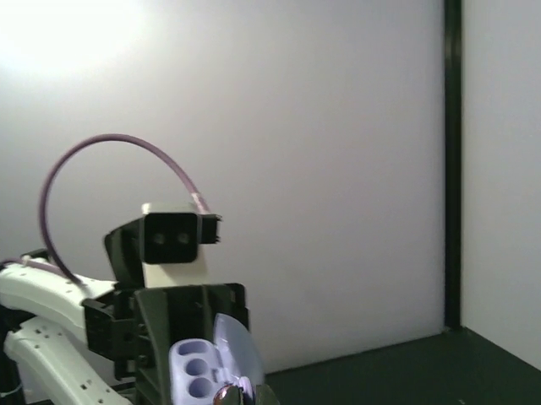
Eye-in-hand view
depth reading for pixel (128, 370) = 10.0 inches.
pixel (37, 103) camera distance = 24.6 inches.
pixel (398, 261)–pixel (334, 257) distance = 6.6 inches.
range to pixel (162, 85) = 26.9 inches.
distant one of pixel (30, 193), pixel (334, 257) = Pixel (334, 257).
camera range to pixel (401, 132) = 33.3 inches.
